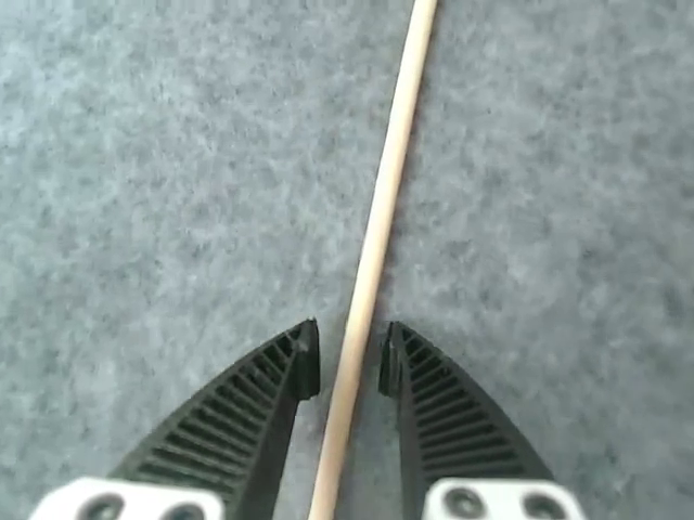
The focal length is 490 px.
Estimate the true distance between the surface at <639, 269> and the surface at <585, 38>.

Just about 62 millimeters.

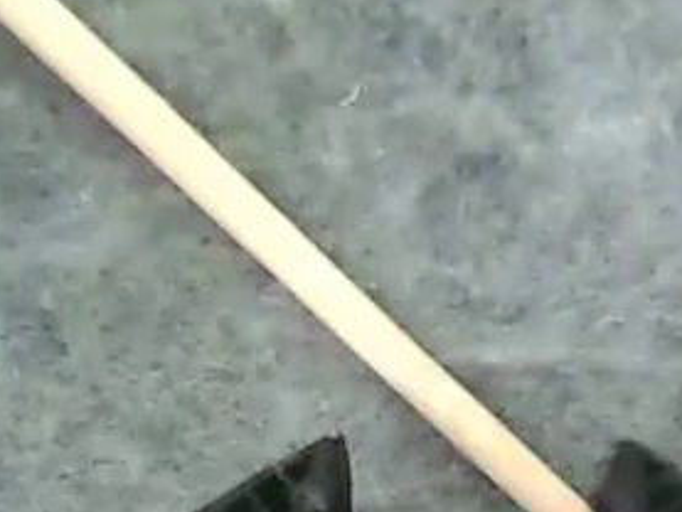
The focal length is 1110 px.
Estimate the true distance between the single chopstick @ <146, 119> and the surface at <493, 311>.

Just about 46 millimeters.

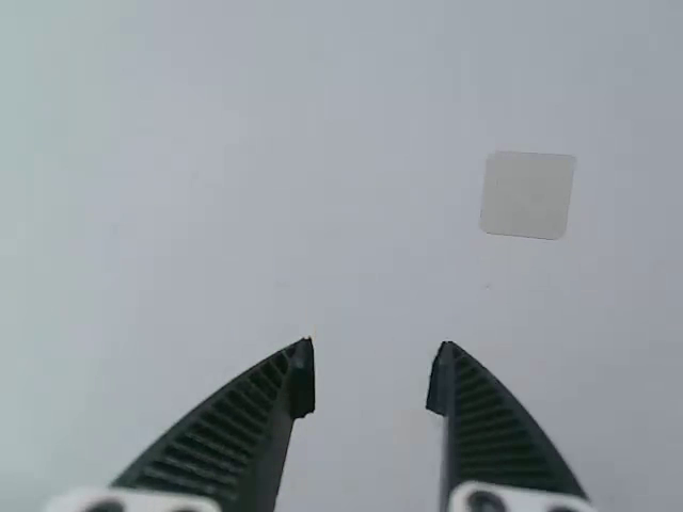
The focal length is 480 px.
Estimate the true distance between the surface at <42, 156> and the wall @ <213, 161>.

Just about 185 millimeters.

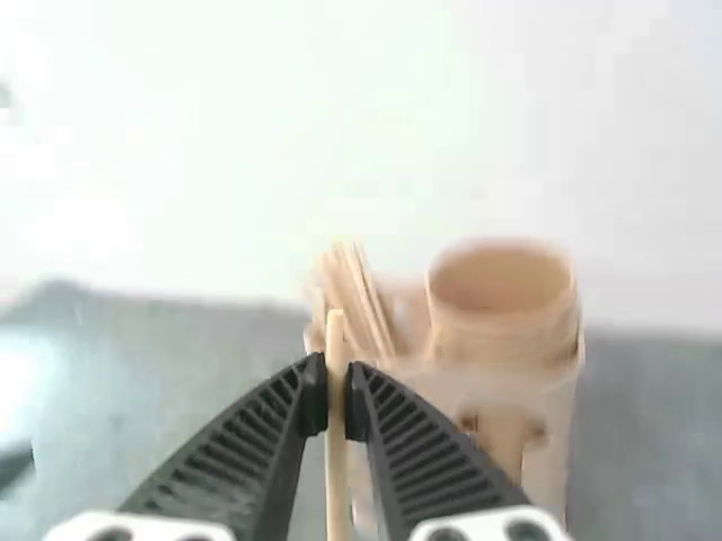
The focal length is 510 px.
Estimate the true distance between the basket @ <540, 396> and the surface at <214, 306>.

Just about 455 millimeters.

